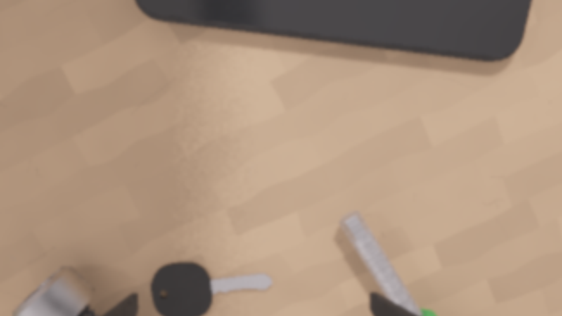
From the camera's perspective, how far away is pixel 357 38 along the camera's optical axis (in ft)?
0.65

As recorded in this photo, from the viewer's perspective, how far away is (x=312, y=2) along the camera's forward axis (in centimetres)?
19.5

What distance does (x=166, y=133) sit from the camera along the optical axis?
0.20m

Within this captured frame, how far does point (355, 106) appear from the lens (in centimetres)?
21.0

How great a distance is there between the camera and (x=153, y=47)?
0.20 metres

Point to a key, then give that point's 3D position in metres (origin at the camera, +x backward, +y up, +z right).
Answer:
(194,289), at (-0.211, -0.060, -0.040)

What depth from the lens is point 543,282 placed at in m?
0.23
